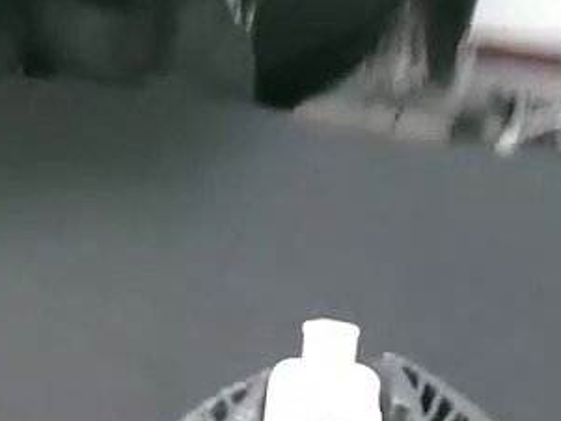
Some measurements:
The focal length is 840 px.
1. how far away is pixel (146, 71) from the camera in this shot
about 46.4cm
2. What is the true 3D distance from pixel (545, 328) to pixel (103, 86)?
about 25.0cm
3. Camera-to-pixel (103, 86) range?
about 44.6cm
